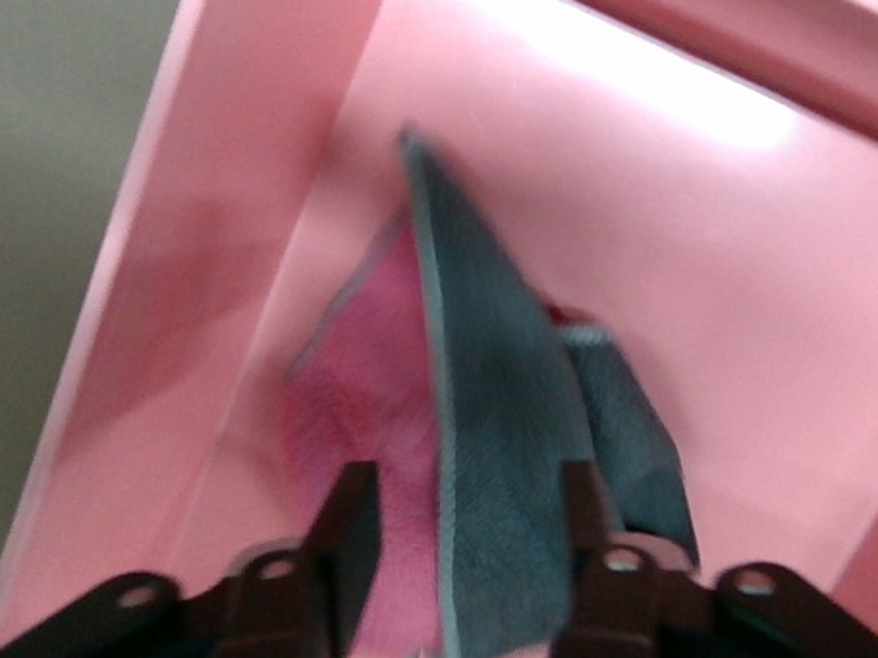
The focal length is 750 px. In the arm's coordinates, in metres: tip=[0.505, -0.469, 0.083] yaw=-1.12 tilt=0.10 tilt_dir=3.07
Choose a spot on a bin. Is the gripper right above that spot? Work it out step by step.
Bin: at (188, 261)
Where the gripper would land: (489, 395)
Error right in the picture: about -0.069 m
Error up in the picture: about 0.048 m
Picture right, in the arm's axes = (cos(yaw), sin(yaw)) = (cos(-1.12), sin(-1.12)) = (0.436, -0.900)
Picture up, in the arm's axes = (-sin(yaw), cos(yaw)) = (0.900, 0.436)
Move = error right * picture right + error up * picture up = -0.069 * (0.436, -0.900) + 0.048 * (0.900, 0.436) = (0.013, 0.083) m
Target = tip + move = (0.505, -0.469) + (0.013, 0.083) = (0.518, -0.386) m
Length of the move = sqrt(0.013^2 + 0.083^2) = 0.084 m
Lined up (within 0.02 m)? 0.084 >= 0.02, so no
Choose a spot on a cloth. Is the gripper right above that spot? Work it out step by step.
Cloth: at (494, 375)
Where the gripper would land: (489, 395)
Error right in the picture: about 0.002 m
Error up in the picture: about 0.006 m
Picture right, in the arm's axes = (cos(yaw), sin(yaw)) = (cos(-1.12), sin(-1.12)) = (0.436, -0.900)
Picture up, in the arm's axes = (-sin(yaw), cos(yaw)) = (0.900, 0.436)
Move = error right * picture right + error up * picture up = 0.002 * (0.436, -0.900) + 0.006 * (0.900, 0.436) = (0.006, 0.001) m
Target = tip + move = (0.505, -0.469) + (0.006, 0.001) = (0.511, -0.468) m
Length of the move = sqrt(0.006^2 + 0.001^2) = 0.006 m
Lined up (within 0.02 m)? 0.006 < 0.02, so yes
